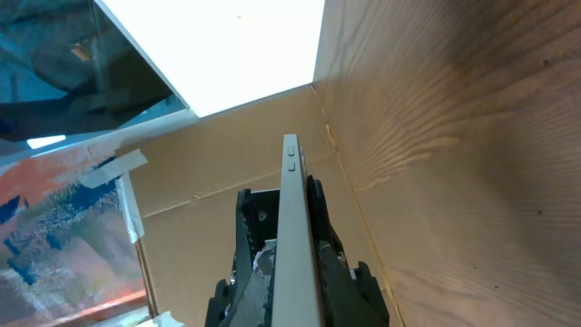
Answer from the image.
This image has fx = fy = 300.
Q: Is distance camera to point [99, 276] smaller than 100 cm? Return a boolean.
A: True
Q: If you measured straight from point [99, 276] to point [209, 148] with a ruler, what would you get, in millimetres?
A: 439 mm
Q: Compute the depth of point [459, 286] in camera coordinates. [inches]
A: 15.8 in
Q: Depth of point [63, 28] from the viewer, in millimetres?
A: 502 mm
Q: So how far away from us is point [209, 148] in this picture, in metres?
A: 0.822 m
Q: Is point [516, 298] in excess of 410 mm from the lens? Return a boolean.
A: False
